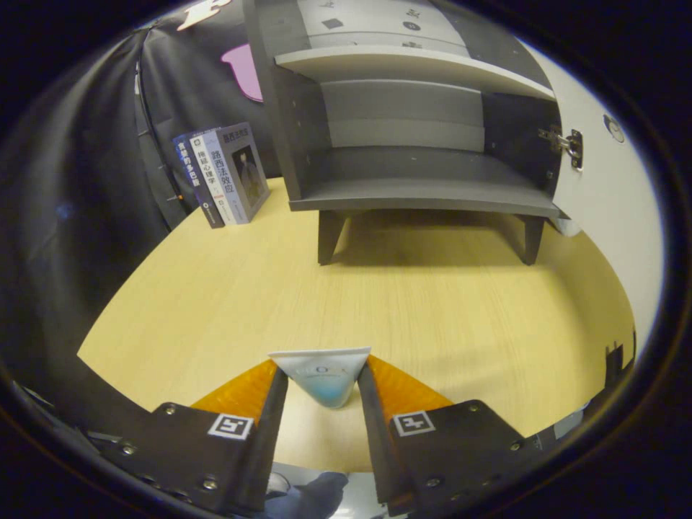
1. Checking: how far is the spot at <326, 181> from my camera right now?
28.7 cm
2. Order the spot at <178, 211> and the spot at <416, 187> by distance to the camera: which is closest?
the spot at <416, 187>
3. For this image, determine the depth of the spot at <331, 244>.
35.1 cm
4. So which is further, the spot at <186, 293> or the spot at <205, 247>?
the spot at <205, 247>
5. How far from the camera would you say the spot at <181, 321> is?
28.0 cm
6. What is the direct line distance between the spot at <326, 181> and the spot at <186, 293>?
30.5 cm
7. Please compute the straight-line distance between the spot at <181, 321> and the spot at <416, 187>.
38.4 cm
